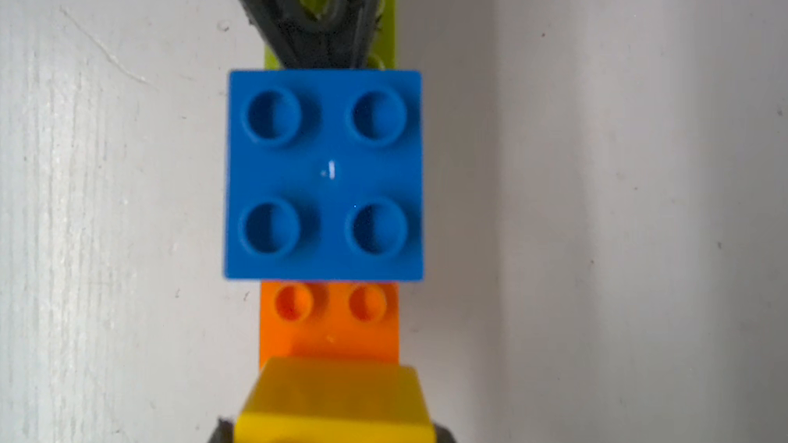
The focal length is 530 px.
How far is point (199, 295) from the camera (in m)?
0.176
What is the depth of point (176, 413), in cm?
17.2
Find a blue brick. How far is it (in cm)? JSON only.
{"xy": [327, 133], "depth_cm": 8.2}
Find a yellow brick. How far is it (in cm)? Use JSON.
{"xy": [332, 439], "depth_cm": 8.0}
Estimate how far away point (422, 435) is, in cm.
8.0
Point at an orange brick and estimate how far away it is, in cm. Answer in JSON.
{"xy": [321, 319], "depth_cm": 10.3}
